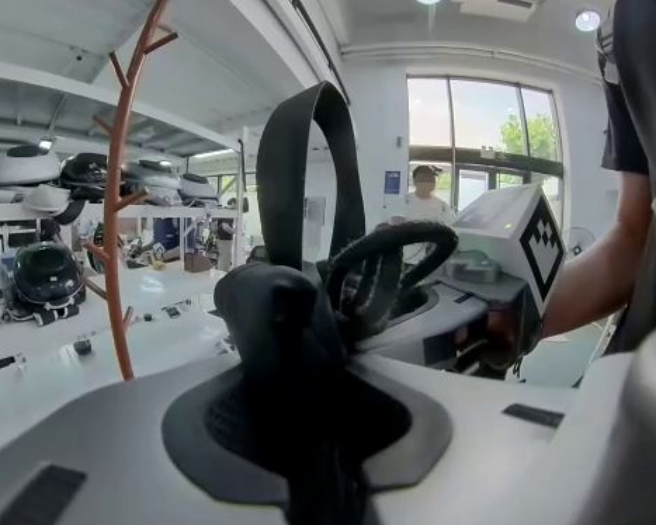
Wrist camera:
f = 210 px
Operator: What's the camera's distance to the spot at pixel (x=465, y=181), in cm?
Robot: 383 cm.
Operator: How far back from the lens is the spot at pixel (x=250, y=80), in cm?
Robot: 175 cm.
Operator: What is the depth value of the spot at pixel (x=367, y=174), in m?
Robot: 4.04 m.
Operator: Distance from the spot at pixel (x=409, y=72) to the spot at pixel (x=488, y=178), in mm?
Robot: 2770 mm.
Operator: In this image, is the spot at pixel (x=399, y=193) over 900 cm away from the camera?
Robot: No.
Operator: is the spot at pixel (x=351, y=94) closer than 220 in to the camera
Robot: Yes.
